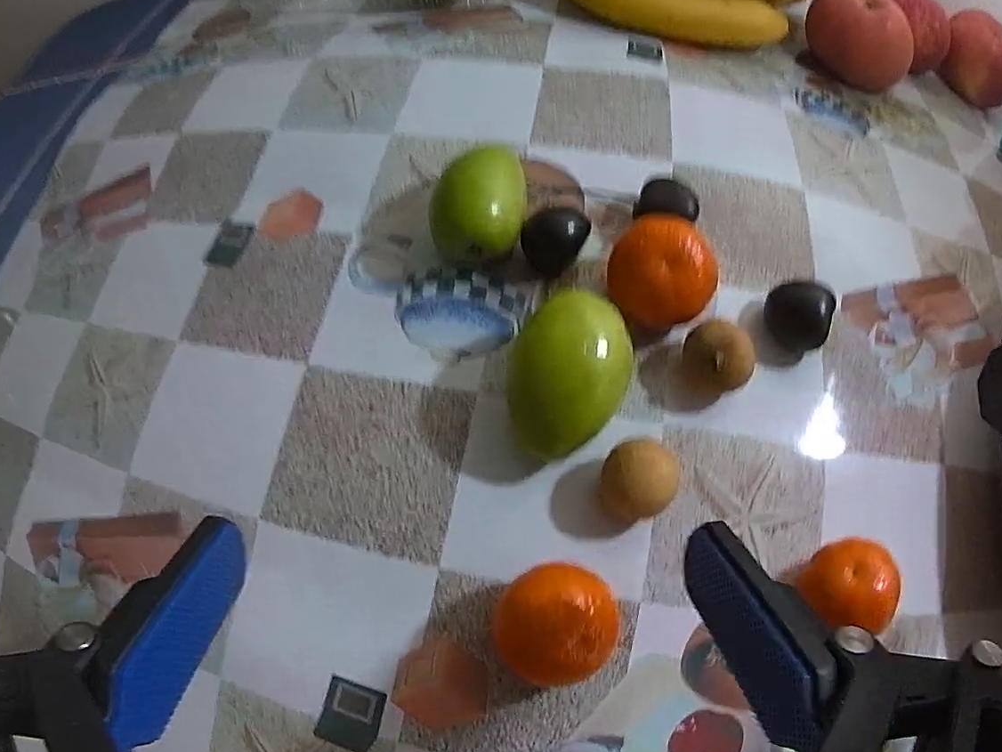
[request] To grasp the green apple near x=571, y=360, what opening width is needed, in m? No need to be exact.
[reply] 0.04 metres
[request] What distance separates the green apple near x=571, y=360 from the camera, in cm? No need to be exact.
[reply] 16 centimetres
